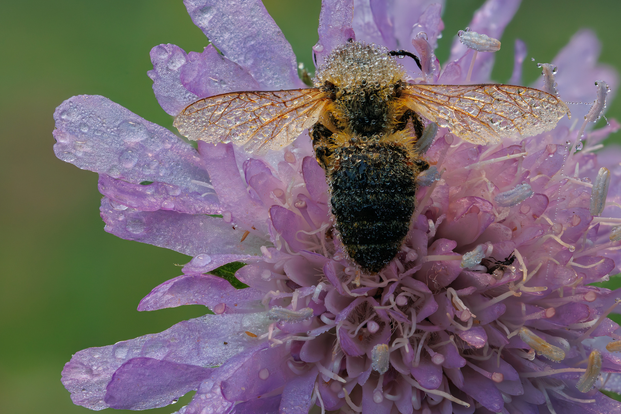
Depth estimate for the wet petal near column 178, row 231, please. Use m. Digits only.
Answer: 0.043
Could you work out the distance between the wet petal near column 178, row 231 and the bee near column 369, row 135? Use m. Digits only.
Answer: 0.012
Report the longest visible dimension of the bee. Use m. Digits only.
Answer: 0.018
